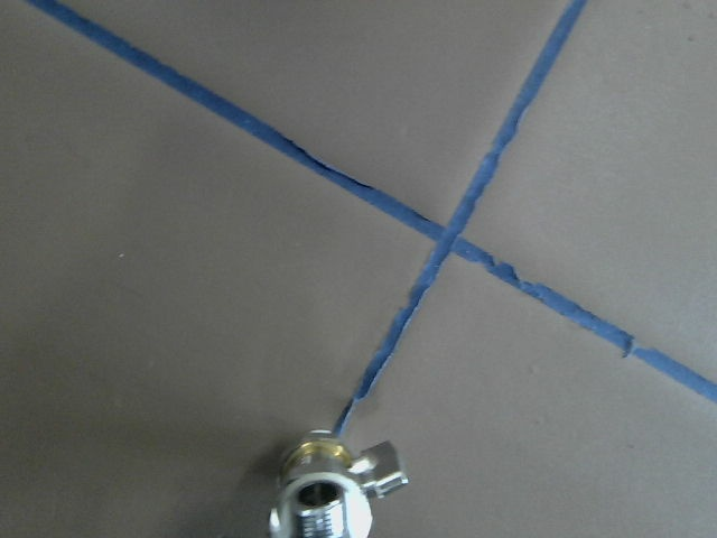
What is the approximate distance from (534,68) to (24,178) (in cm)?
30.2

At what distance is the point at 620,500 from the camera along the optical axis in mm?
301

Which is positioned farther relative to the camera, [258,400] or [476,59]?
[476,59]

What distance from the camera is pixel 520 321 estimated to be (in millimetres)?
303

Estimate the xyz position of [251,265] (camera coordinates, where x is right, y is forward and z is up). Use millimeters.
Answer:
(-62, 294, 1)

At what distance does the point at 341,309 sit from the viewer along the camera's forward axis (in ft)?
0.971

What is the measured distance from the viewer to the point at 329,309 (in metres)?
0.296

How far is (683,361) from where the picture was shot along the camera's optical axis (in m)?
0.309

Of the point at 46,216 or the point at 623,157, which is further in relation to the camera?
the point at 623,157

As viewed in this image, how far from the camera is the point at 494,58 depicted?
31.1cm

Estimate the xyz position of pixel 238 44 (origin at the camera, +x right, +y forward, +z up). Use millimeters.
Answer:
(-71, 301, 130)

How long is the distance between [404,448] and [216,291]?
0.139 meters

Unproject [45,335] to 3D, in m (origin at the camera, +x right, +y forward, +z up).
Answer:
(-0.173, 0.284, -0.038)

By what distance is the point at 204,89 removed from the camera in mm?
298

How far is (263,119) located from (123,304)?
13.1 centimetres

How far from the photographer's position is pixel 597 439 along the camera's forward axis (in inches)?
11.90

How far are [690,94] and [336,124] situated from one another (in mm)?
220

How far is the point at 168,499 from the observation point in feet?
0.930

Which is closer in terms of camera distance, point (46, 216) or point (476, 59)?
point (46, 216)

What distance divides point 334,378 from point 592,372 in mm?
151

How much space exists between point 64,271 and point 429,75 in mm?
237
